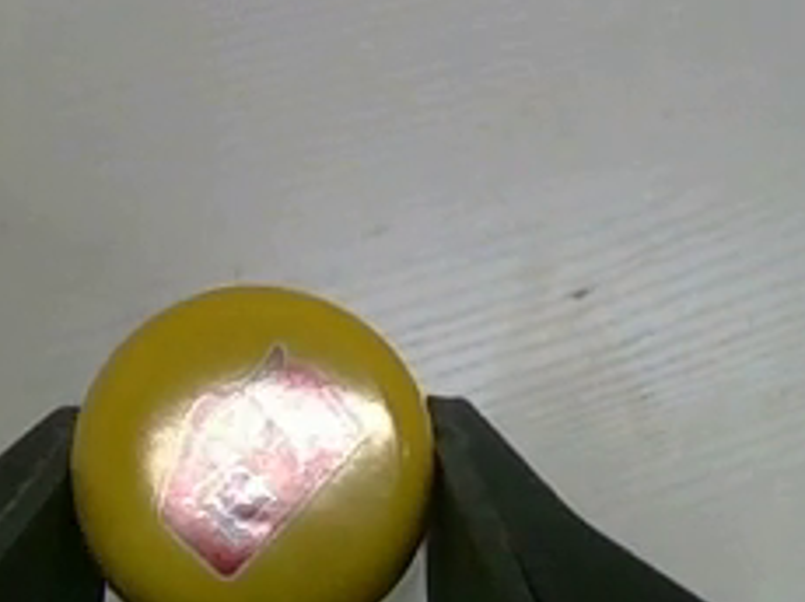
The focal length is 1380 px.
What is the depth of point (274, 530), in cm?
12.1
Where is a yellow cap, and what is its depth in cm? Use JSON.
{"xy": [253, 456], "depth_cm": 12.4}
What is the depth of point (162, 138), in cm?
33.0
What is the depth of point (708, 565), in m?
0.307
